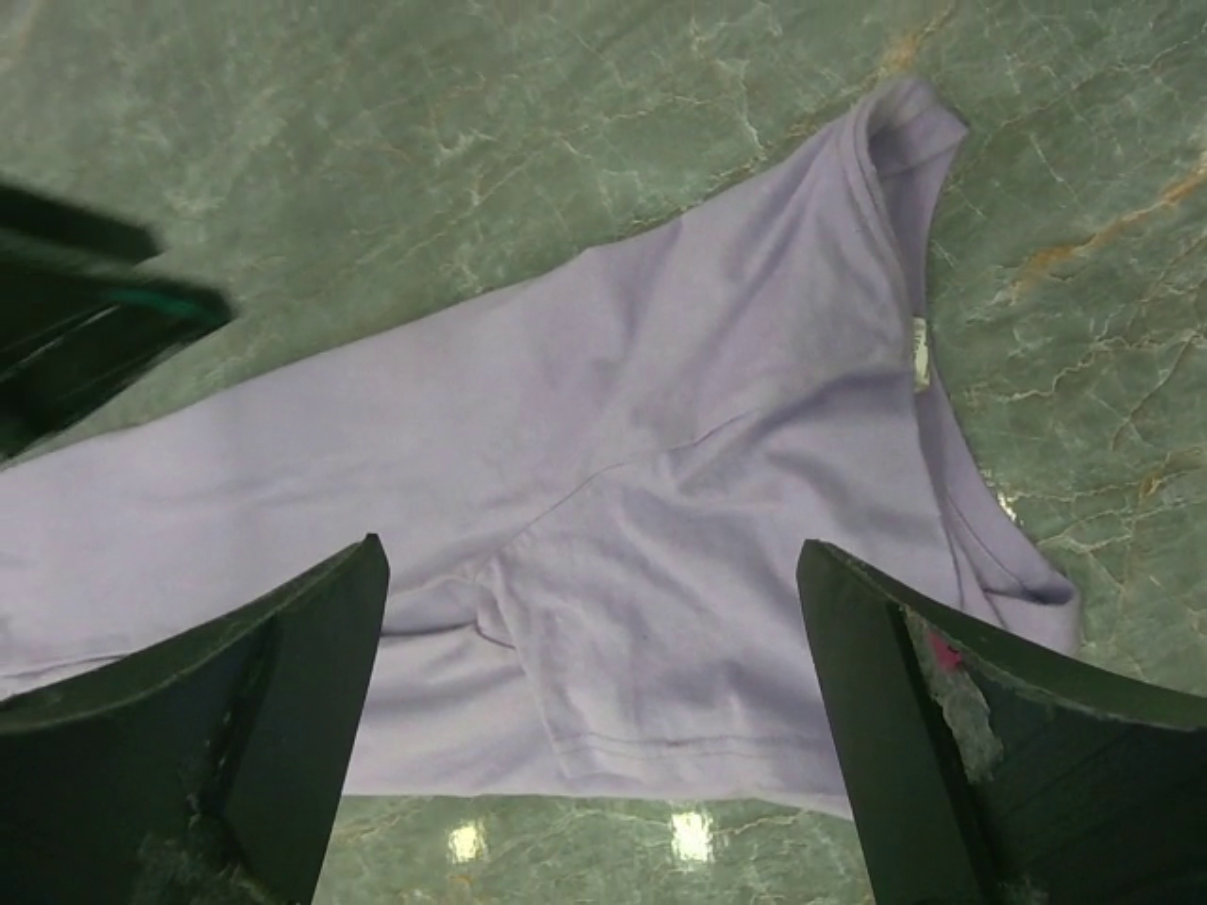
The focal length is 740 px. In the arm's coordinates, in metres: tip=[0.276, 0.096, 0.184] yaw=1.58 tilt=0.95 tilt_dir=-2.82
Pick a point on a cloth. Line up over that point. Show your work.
Cloth: pixel (593, 457)
Going straight down, the gripper lands at: (754, 513)
Gap right in the image ≈ -0.071 m
Gap up in the image ≈ 0.024 m
Image right, in the arm's axes = (cos(yaw), sin(yaw)) = (cos(1.58), sin(1.58)) = (-0.009, 1.000)
Image up, in the arm's axes = (-sin(yaw), cos(yaw)) = (-1.000, -0.009)
Move = gap right × image right + gap up × image up = -0.071 × (-0.009, 1.000) + 0.024 × (-1.000, -0.009) = (-0.023, -0.071) m
Target = tip + move = (0.276, 0.096) + (-0.023, -0.071) = (0.253, 0.025) m
Length of the move = √((-0.023)² + (-0.071)²) = 0.075 m
Already lined up (within 0.02 m)? 0.075 ≥ 0.02, so no
